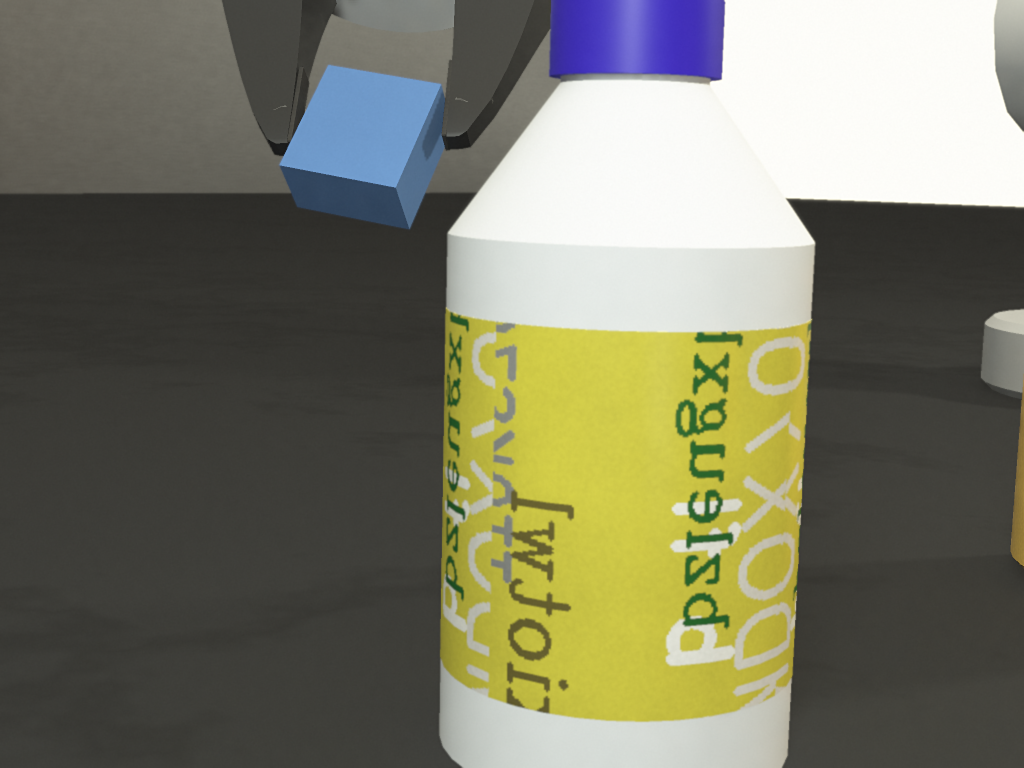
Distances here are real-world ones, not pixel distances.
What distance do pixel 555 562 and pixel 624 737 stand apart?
31 mm

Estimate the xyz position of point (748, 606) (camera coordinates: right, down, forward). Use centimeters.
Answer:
(3.9, 3.7, 24.3)

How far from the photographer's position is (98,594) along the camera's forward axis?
0.351 m

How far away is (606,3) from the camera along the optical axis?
0.786ft

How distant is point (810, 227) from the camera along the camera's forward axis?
2669 mm

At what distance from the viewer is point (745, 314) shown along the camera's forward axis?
233mm

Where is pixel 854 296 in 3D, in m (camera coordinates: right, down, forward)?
(0.287, -0.073, 1.230)

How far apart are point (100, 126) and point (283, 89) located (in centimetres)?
364.2

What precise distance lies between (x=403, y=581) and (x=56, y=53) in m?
3.620

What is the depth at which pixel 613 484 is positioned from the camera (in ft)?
0.764

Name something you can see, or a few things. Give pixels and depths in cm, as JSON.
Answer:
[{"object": "block", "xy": [366, 146], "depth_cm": 35.3}]

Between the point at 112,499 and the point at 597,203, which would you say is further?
the point at 112,499

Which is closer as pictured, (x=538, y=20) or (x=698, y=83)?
(x=698, y=83)

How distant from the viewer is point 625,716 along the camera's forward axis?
0.238m

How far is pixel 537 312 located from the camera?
23.3cm

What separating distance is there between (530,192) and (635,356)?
0.033 meters

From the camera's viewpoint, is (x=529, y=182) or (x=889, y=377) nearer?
(x=529, y=182)

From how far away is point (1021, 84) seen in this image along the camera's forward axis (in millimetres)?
693
